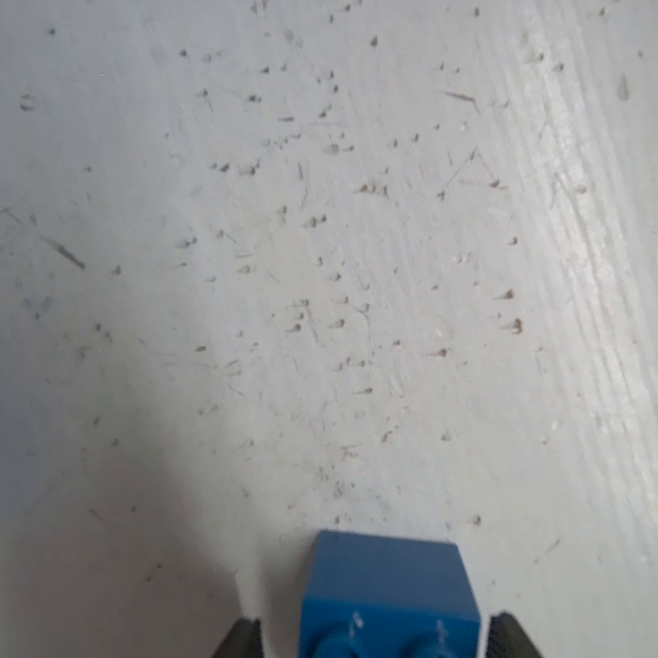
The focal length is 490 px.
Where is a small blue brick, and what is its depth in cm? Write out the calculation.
Pixel: (388, 629)
Edge pixels: (301, 609), (479, 627)
Apparent size = √((479 - 301)² + (627 - 609)²) = 179 px
Actual size ≈ 3.1 cm
Depth = focal length · actual size / apparent size = 490 · 3.1 / 179 = 8.5 cm
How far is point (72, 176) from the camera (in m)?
0.111
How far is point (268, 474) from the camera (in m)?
0.114
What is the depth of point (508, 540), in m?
0.114
